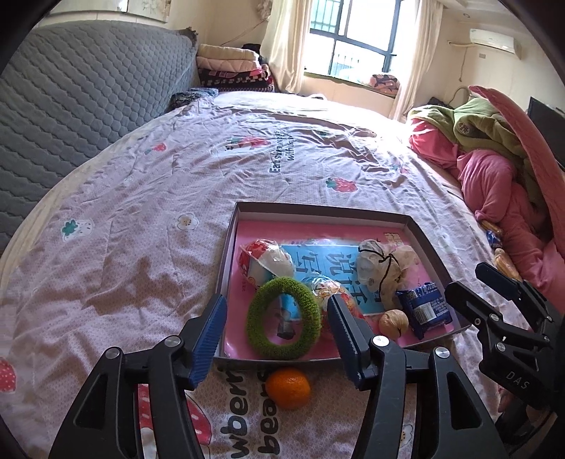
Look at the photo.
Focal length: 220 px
Please report the distance between the lens and pixel x=267, y=138. In centimetres, please. Answer in a sentence. The range from the camera to pixel x=267, y=138 is 56.2 cm.
Which is farther out, pixel x=366, y=245 or pixel x=236, y=167? Answer in a sentence. Of pixel x=366, y=245 and pixel x=236, y=167, the more remote from the camera is pixel x=236, y=167.
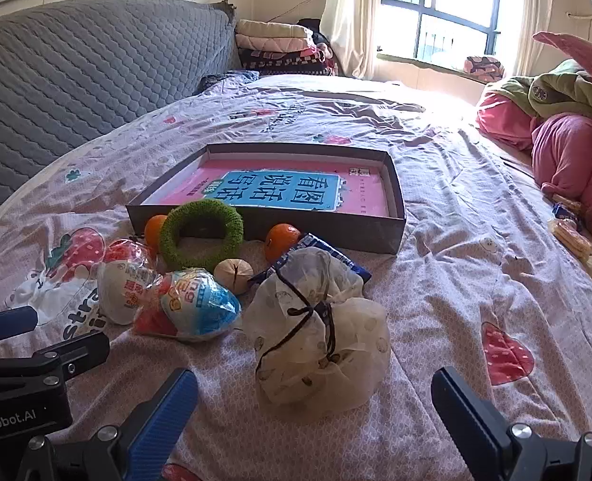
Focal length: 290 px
Please report the distance between the lens and pixel x=175, y=284. In centimetres, please. Answer in a sentence. The range from the camera to pixel x=175, y=284 is 18.2 cm.
Which is farther out, pixel x=167, y=169 or pixel x=183, y=260? Answer in a sentence. Of pixel x=167, y=169 and pixel x=183, y=260, the more remote from the camera is pixel x=167, y=169.
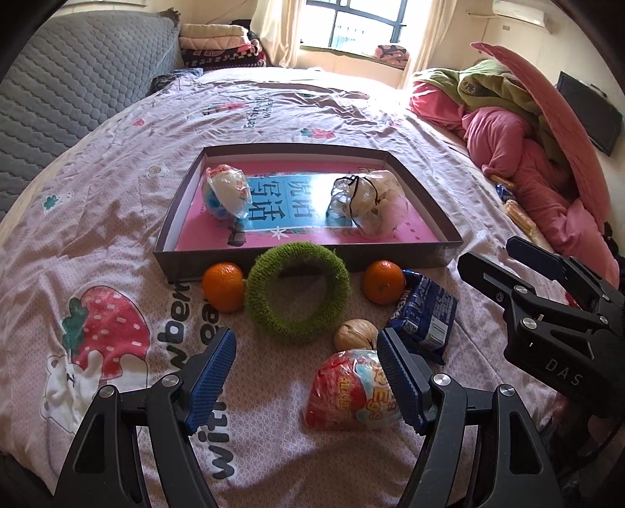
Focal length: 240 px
Please report the distance between the lens and pixel x=423, y=202. In centimetres, please. Answer in a sentence. The range from the camera to pixel x=423, y=202 is 28.7 cm.
Which is farther out, pixel x=463, y=381 or pixel x=217, y=462? Answer in a sentence. Of pixel x=463, y=381 and pixel x=217, y=462, the more remote from the camera is pixel x=463, y=381.
